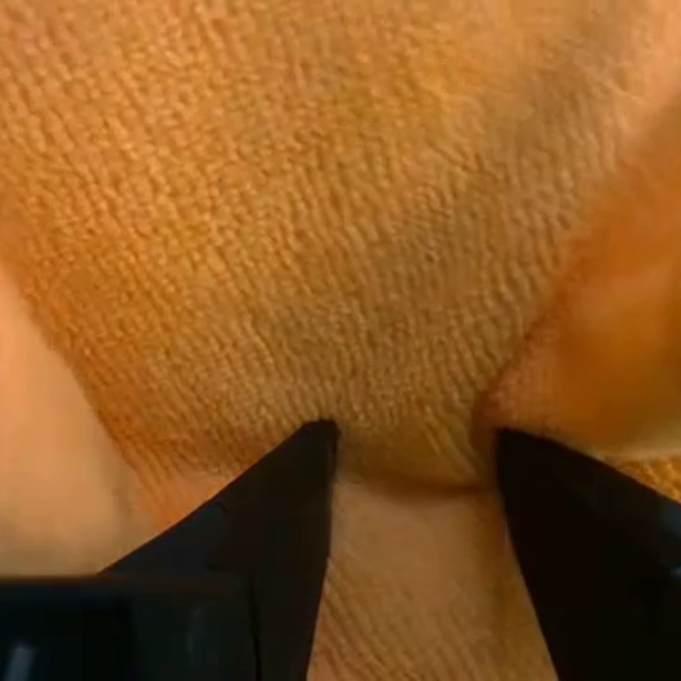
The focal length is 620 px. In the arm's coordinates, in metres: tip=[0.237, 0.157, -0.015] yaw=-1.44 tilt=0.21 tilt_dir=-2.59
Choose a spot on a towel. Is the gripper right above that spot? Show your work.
Towel: at (154, 227)
Spot straight below the gripper: (421, 446)
Gap right in the picture: about -0.040 m
Gap up in the picture: about 0.040 m
Picture right, in the arm's axes = (cos(yaw), sin(yaw)) = (cos(-1.44), sin(-1.44)) = (0.130, -0.991)
Picture up, in the arm's axes = (-sin(yaw), cos(yaw)) = (0.991, 0.130)
Move = gap right * picture right + gap up * picture up = -0.040 * (0.130, -0.991) + 0.040 * (0.991, 0.130) = (0.034, 0.045) m
Goal = tip + move = (0.237, 0.157) + (0.034, 0.045) = (0.271, 0.202) m
Length of the move = sqrt(0.034^2 + 0.045^2) = 0.056 m
Lined up (within 0.02 m)? 0.056 >= 0.02, so no
